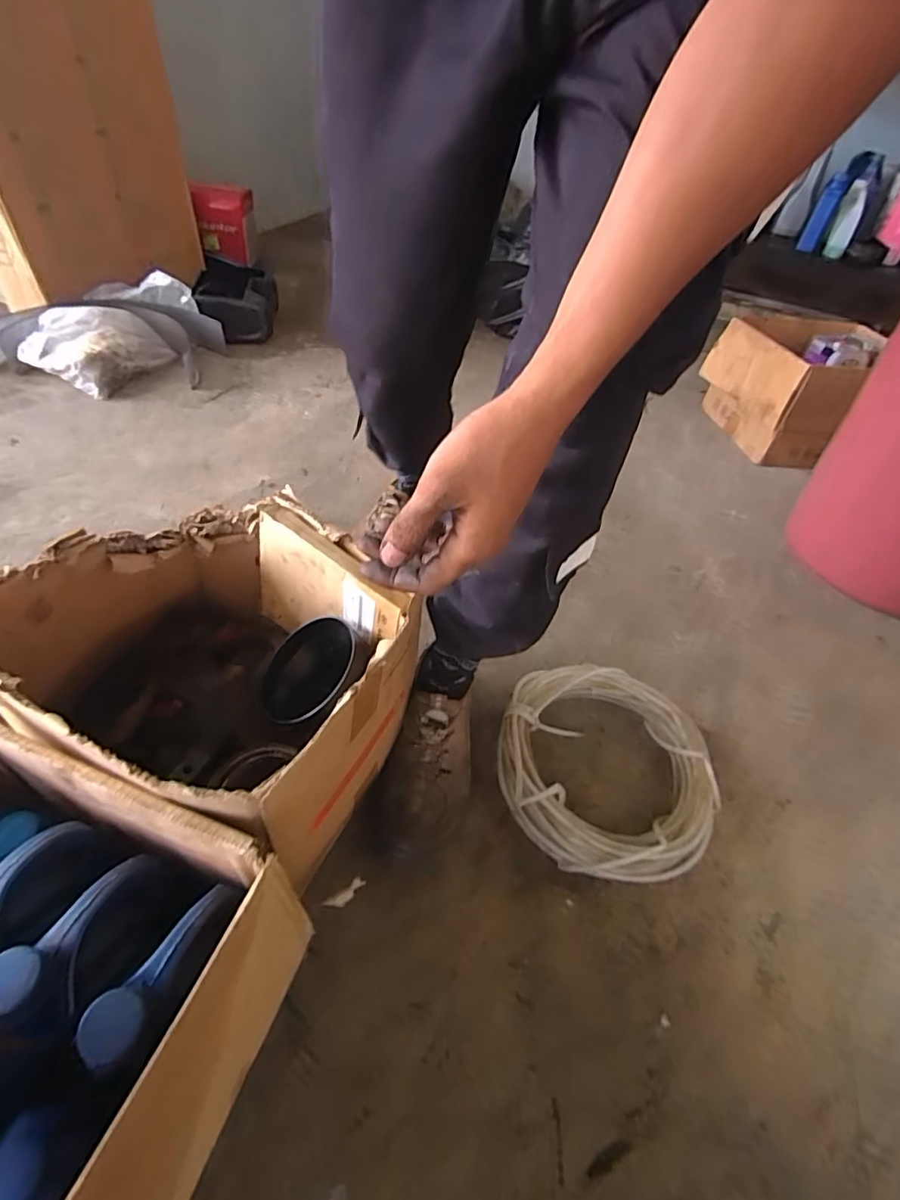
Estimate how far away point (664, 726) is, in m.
0.696
